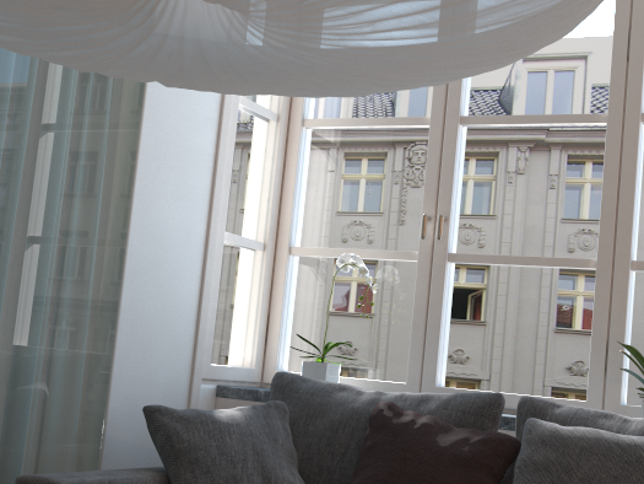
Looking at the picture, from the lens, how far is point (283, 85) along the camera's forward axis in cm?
214

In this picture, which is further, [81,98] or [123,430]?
[123,430]

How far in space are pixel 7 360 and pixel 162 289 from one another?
0.75m

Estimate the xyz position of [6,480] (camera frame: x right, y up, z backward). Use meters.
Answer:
(-0.91, -0.69, -3.15)

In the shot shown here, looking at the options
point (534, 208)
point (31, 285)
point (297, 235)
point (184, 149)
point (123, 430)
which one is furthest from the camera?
point (534, 208)

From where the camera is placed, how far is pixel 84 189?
340cm

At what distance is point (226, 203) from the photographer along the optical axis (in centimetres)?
410

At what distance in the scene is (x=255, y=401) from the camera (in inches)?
158

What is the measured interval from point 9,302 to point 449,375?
6079 cm

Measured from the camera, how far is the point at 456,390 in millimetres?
3987

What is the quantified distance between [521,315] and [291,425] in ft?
194

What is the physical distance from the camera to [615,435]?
3.01m

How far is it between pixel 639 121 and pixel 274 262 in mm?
1550

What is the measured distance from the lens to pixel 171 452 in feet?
10.5

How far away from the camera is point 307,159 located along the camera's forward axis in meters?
42.3

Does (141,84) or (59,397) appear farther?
(141,84)

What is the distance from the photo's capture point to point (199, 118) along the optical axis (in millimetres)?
3939

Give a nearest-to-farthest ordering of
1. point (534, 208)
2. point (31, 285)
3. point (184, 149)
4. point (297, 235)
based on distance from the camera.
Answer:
point (31, 285), point (184, 149), point (297, 235), point (534, 208)

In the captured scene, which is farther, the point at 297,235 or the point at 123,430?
the point at 297,235

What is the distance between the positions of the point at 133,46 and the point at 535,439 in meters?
1.70

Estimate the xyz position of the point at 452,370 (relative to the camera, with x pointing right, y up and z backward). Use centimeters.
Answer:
(758, -747, -6286)

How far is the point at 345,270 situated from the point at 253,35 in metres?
2.25

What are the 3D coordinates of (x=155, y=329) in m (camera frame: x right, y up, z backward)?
(-0.57, -0.30, -3.75)
